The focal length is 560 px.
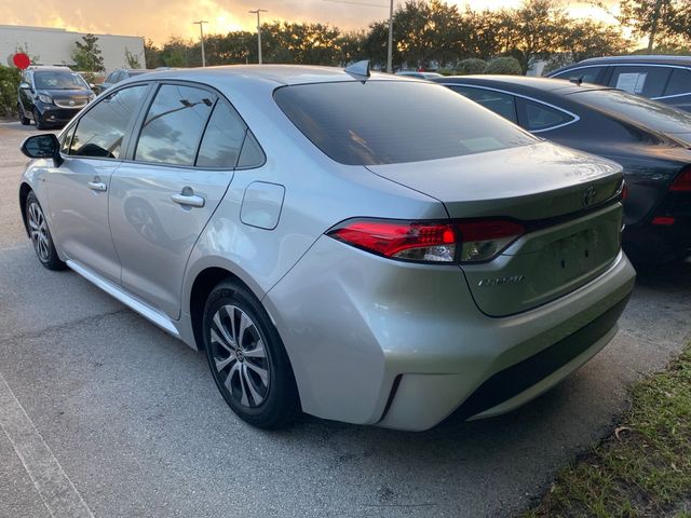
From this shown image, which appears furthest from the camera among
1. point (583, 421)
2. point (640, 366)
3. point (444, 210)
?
point (640, 366)

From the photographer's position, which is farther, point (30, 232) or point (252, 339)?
point (30, 232)

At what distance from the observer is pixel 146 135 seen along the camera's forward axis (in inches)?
126

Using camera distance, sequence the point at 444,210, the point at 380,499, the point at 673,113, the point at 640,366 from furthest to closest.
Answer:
the point at 673,113, the point at 640,366, the point at 380,499, the point at 444,210

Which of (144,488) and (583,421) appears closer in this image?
(144,488)

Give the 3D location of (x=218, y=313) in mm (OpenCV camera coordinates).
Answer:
(-601, 258, 2648)

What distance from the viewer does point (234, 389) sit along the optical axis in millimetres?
2701

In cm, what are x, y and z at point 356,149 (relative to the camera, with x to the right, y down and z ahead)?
(5, -46, 232)

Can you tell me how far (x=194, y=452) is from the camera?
98.2 inches

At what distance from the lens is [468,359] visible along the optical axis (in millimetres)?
1918

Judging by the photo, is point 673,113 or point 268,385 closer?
point 268,385

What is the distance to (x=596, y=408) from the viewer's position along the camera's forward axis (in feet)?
9.14

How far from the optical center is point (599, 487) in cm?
221

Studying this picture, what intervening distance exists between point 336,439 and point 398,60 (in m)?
49.1

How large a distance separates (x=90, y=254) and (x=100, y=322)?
1.53ft

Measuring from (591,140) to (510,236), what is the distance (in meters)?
2.78

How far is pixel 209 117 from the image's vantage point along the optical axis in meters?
2.79

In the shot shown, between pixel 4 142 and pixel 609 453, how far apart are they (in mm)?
14656

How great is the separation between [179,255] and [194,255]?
0.54 feet

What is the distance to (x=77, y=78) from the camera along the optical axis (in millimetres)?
17031

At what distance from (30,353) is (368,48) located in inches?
2045

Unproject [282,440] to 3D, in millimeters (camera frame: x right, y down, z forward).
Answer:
(-292, 840, 2584)

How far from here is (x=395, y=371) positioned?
1931mm
